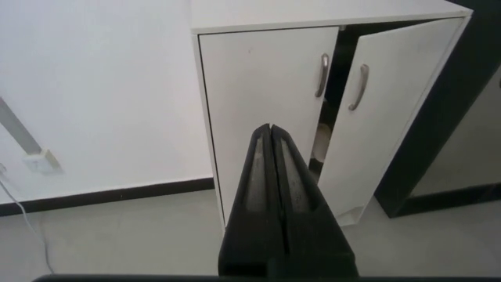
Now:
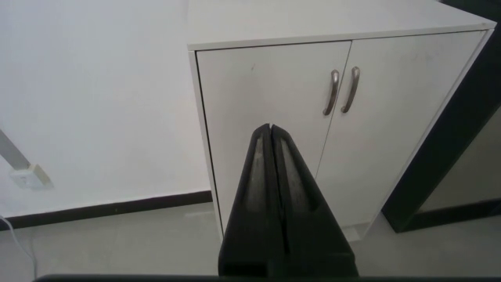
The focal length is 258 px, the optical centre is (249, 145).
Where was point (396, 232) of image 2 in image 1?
[389, 217]
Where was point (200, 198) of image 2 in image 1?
[203, 185]
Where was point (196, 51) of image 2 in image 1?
[199, 35]
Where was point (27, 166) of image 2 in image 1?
[39, 151]
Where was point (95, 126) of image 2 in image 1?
[103, 113]
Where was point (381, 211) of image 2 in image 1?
[374, 195]
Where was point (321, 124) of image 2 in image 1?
[313, 106]
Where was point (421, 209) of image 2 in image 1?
[412, 194]
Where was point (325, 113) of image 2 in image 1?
[316, 96]
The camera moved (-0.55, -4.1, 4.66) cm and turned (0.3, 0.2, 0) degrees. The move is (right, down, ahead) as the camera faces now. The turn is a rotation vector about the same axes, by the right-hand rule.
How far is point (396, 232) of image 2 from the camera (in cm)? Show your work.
Same point in image 1: (389, 217)
Lens distortion: small
With the camera's turn undone = (389, 217) rotated by (-0.3, -0.2, 0) degrees = (388, 218)
Disparity in y = 218 - 232 = -14 px
Pixels from centre = 218 - 145 = 73 px
Depth = (focal length * move down - pixels from centre * move ahead) / disparity = (258 * (-4.1) - 73 * 4.66) / (-14) = (-1057.8 - 340.18) / (-14) = -1397.98 / (-14) = 99.9 cm
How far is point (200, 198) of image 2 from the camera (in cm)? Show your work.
Same point in image 1: (203, 185)
Lens distortion: small
With the camera's turn undone = (203, 185) rotated by (-0.3, -0.2, 0) degrees = (202, 186)
Disparity in y = 186 - 198 = -12 px
Pixels from centre = 186 - 145 = 41 px
Depth = (focal length * move down - pixels from centre * move ahead) / disparity = (258 * (-4.1) - 41 * 4.66) / (-12) = (-1057.8 - 191.06) / (-12) = -1248.86 / (-12) = 104.1 cm
